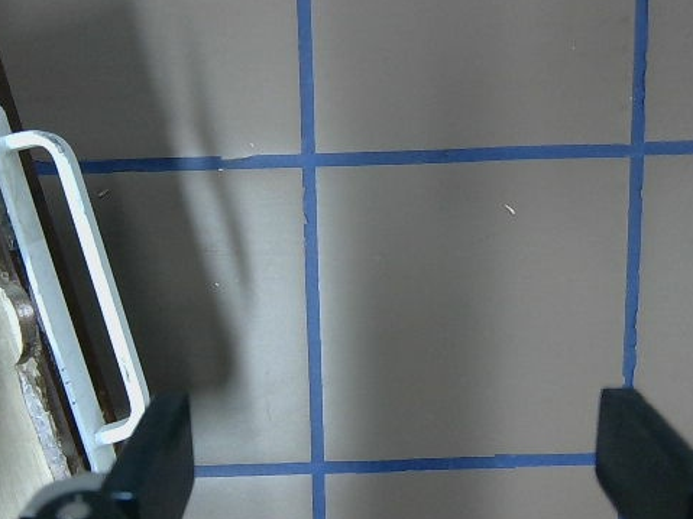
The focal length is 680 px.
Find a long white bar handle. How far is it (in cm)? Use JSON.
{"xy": [3, 142], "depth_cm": 33.8}
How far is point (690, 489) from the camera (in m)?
0.11
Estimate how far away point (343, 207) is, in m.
0.49
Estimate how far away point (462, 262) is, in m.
0.50
